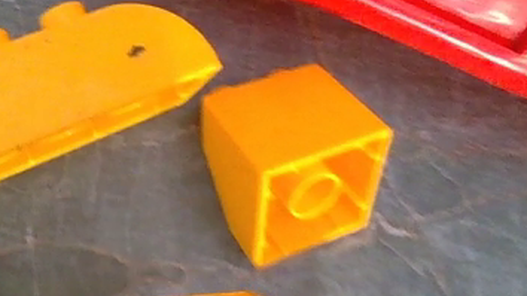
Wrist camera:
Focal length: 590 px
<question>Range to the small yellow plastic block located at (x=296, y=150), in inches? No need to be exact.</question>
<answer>About 5 inches</answer>
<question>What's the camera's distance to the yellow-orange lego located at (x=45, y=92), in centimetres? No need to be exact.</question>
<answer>About 11 centimetres</answer>
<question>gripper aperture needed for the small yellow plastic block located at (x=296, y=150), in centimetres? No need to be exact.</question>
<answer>About 4 centimetres</answer>
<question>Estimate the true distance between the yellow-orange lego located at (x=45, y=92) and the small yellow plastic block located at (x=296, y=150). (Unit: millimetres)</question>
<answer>About 51 millimetres</answer>
